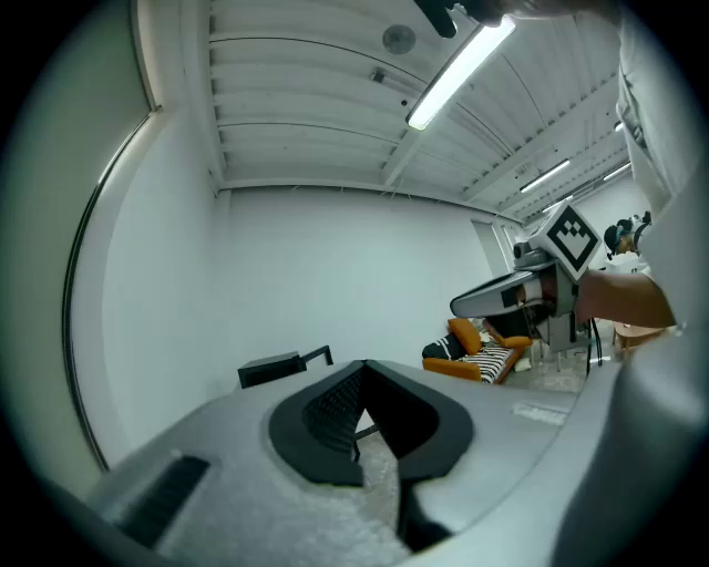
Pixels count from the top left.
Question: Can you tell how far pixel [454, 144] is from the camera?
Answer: Approximately 1.54 meters.

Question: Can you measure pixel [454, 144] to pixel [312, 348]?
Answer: Roughly 2.75 meters.

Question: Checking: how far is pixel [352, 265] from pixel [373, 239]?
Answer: ~0.42 meters

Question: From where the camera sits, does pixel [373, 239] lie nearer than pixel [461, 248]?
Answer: yes

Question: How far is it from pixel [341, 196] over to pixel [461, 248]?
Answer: About 2.03 meters apart.

